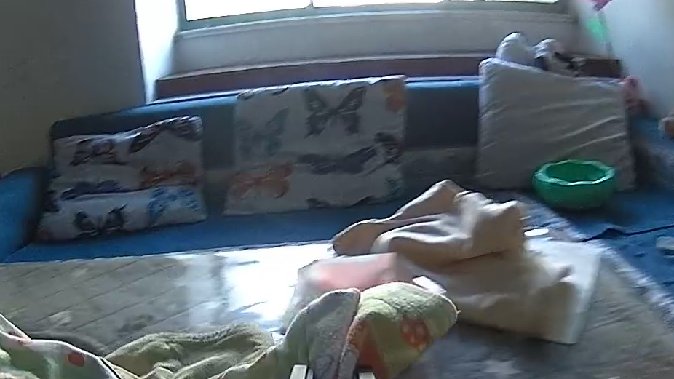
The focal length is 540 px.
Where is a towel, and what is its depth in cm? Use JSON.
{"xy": [465, 241], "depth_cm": 53.1}
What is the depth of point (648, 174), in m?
1.726
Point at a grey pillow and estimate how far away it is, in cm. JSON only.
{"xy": [538, 117], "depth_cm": 183.9}
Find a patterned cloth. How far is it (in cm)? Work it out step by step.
Pixel: (319, 143)
Edge pixels: (234, 152), (403, 139)
Span in the image = √((403 − 234)² + (152 − 139)²) = 169 px
Physical span ≈ 61.3 cm
Depth = focal length × physical span ÷ span in the image = 540 × 61.3 ÷ 169 = 195.9 cm
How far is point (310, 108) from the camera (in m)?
1.883
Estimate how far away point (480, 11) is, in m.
2.548
